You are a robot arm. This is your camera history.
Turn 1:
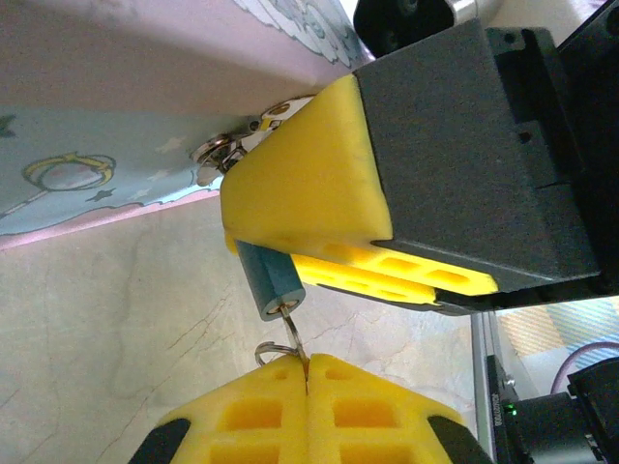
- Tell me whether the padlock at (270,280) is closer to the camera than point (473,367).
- Yes.
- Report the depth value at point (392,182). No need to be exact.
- 7 cm.
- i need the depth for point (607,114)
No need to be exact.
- 8 cm.
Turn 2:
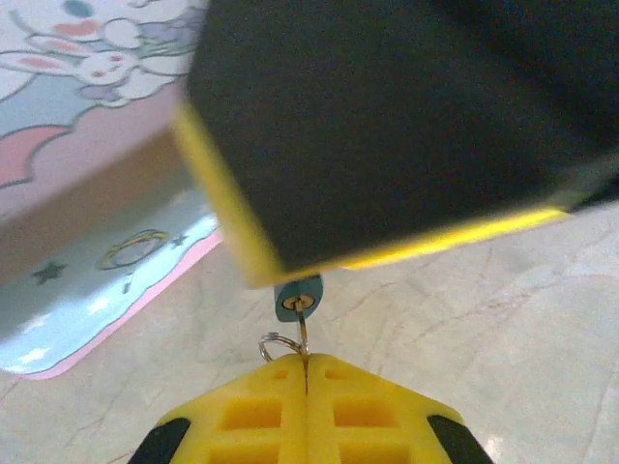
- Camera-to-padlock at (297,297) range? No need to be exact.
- 9 cm.
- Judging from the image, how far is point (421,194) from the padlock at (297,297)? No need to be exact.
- 6 cm.
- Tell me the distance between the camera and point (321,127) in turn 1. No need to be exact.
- 8 cm.
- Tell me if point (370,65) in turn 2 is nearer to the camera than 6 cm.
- Yes.
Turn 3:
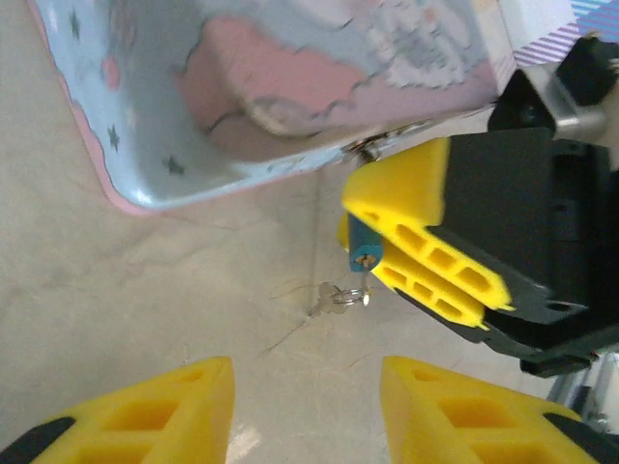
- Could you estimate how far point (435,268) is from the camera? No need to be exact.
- 13 cm.
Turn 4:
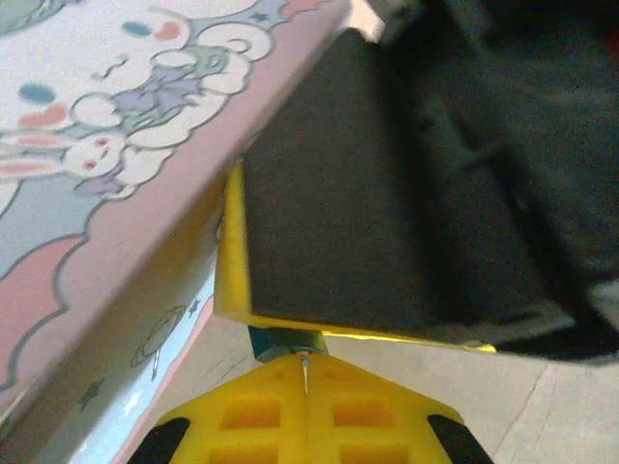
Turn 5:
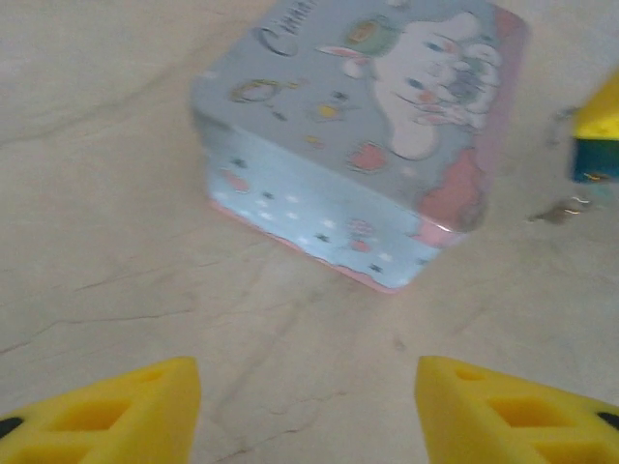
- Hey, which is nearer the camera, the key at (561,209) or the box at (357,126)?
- The box.
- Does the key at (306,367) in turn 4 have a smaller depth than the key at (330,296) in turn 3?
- Yes.
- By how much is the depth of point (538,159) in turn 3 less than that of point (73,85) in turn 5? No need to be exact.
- 13 cm.
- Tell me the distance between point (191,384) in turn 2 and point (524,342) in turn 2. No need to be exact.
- 13 cm.
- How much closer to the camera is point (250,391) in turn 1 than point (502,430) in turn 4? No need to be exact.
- 6 cm.
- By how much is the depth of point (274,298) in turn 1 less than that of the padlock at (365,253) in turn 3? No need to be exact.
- 6 cm.
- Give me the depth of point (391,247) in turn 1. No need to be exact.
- 7 cm.
